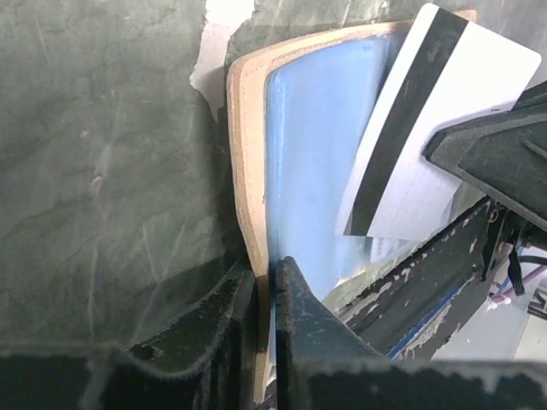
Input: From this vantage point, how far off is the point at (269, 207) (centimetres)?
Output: 14.4 cm.
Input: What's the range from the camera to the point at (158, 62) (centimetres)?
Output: 10.5 cm.
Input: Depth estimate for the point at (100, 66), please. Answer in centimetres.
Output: 9.6 cm.
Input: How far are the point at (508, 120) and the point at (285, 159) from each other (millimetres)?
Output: 87 mm.
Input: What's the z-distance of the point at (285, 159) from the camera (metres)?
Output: 0.147 m.
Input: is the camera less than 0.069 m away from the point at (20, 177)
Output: Nope.
